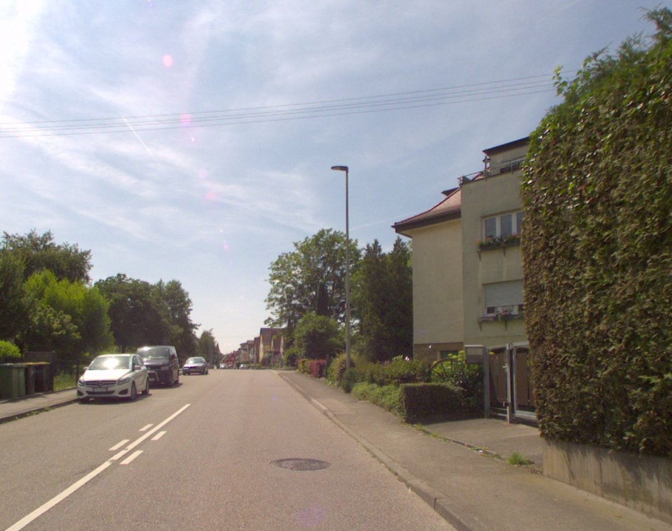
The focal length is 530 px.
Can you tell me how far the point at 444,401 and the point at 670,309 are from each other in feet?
26.1

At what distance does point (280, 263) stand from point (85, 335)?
34.2 m

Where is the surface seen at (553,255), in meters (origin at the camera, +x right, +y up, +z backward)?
(2.07, 0.05, -5.65)

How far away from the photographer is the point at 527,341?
6.11 meters

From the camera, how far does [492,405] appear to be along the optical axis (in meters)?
11.9

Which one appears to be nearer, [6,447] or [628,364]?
[628,364]

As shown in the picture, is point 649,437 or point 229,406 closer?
point 649,437

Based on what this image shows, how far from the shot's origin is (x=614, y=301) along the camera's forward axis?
4706mm

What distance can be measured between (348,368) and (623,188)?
15930 mm

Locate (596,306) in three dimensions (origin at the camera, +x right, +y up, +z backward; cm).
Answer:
(220, -39, -498)

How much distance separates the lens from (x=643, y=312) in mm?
4403

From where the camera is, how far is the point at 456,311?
88.3 ft

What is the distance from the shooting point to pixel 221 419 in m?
11.1

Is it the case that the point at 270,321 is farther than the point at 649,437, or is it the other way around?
the point at 270,321

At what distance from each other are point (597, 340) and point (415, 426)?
629 cm

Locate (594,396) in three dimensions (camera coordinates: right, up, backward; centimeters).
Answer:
(227, -119, -503)

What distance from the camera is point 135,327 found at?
5051 cm

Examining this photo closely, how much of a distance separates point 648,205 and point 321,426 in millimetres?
7605

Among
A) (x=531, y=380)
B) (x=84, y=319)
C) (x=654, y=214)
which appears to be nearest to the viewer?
(x=654, y=214)

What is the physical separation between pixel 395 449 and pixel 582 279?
12.7ft

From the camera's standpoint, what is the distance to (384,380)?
15198mm

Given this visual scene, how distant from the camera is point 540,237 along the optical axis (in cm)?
586

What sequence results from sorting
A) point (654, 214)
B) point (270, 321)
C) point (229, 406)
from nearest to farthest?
point (654, 214), point (229, 406), point (270, 321)
